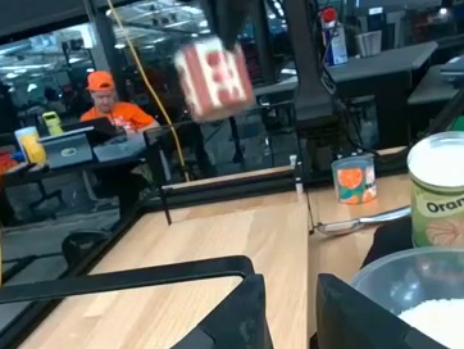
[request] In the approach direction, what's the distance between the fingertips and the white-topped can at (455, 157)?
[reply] About 23.1 centimeters.
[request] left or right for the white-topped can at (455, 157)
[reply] Hmm, right.
